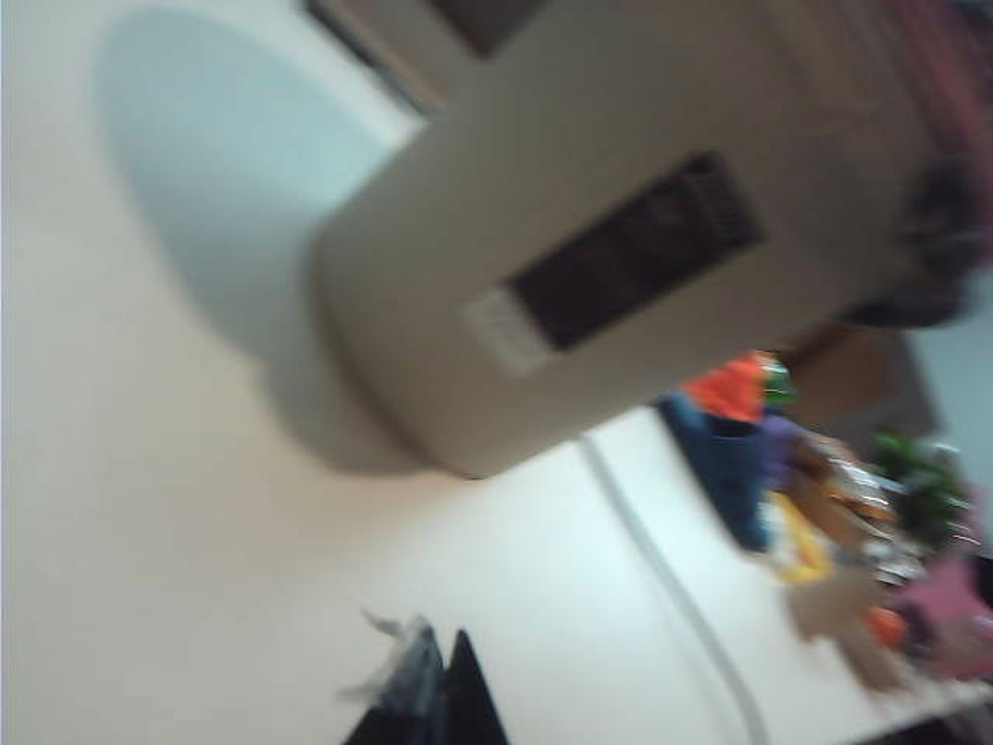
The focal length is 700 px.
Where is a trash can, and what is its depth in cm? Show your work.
Location: (621, 233)
Endpoints: (333, 326), (899, 61)
Size in pixels = sqrt((899 - 333)^2 + (326 - 61)^2) = 625 px
True size: about 26.8 cm
Depth = focal length * true size / size in pixels = 700 * 26.8 / 625 = 30.0 cm
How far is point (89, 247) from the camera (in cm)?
26.7
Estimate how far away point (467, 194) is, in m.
0.309
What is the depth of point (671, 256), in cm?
28.8
